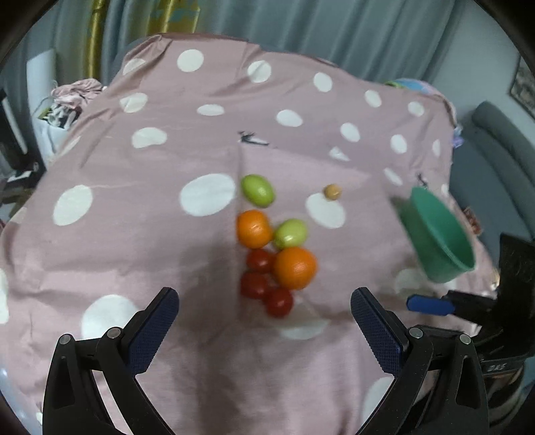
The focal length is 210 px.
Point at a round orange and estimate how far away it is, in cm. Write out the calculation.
Pixel: (296, 265)
Endpoints: (273, 268), (317, 268)
Span in the image = 317 − 273 = 44 px
Physical span ≈ 4.4 cm
Distance = focal length × physical span ÷ span in the image = 210 × 4.4 ÷ 44 = 21.0 cm
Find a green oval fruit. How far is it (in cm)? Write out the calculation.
Pixel: (257, 189)
Endpoints: (247, 175), (269, 205)
Span in the image = √((269 − 247)² + (205 − 175)²) = 37 px
Physical span ≈ 4.9 cm
Distance = focal length × physical span ÷ span in the image = 210 × 4.9 ÷ 37 = 27.8 cm
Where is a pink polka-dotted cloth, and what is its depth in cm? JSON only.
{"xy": [134, 210], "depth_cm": 21.3}
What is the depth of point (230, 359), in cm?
13.7
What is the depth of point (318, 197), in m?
0.329
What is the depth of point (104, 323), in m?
0.132
